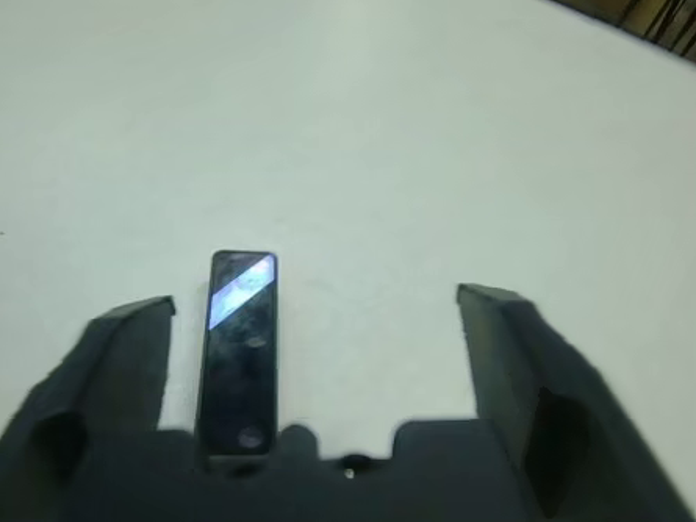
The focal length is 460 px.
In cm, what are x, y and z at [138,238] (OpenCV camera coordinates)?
(-9.9, -1.1, 21.5)

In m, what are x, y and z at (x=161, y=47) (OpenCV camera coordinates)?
(-0.128, -0.145, 0.329)

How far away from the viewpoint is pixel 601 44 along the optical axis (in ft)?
1.409

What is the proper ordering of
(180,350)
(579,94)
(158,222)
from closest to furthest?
(180,350), (158,222), (579,94)

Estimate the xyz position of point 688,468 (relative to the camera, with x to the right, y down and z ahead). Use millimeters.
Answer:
(134, 81, 182)

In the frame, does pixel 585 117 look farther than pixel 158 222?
Yes

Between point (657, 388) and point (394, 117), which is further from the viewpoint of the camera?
point (394, 117)

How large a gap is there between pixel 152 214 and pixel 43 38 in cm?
19.0

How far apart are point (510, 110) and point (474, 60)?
0.213ft

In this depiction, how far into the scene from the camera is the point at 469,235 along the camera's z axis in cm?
25.2

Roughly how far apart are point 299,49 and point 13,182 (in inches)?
8.46

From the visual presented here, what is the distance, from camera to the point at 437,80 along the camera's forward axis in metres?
0.353

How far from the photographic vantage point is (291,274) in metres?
0.216

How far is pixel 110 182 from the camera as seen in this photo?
23.7 centimetres

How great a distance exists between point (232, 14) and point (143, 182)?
7.79 inches

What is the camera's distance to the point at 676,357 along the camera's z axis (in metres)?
0.219

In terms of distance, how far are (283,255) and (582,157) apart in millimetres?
209

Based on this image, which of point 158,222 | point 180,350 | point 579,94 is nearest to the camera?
point 180,350

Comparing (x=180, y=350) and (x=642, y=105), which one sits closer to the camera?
(x=180, y=350)

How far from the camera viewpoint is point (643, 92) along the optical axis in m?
0.382

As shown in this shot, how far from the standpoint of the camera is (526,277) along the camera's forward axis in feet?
0.780

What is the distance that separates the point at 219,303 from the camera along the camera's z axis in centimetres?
17.9

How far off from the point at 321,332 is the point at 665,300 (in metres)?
0.173
